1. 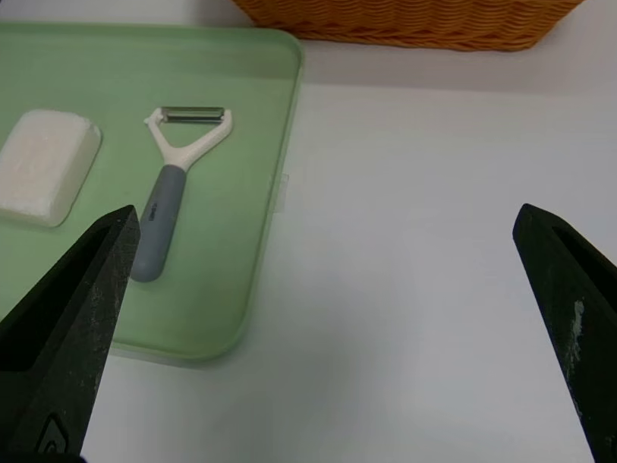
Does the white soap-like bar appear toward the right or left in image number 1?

Left

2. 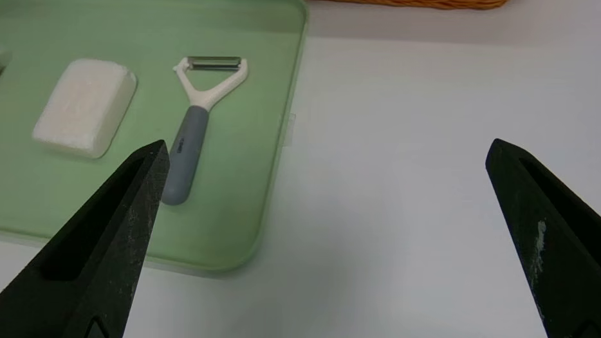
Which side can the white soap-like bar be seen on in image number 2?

Left

